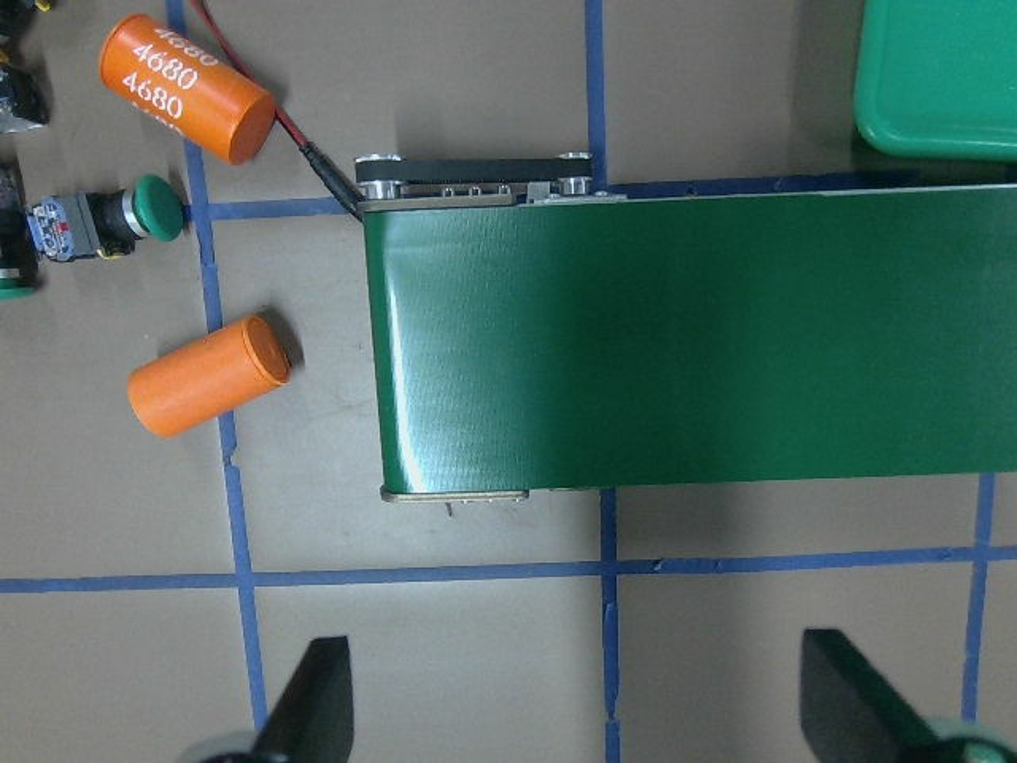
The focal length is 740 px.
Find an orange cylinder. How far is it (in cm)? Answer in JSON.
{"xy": [178, 83], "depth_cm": 39.1}
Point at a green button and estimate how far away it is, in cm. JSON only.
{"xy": [156, 202], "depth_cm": 42.1}
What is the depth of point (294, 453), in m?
0.47
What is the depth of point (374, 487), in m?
0.47
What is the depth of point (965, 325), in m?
0.38
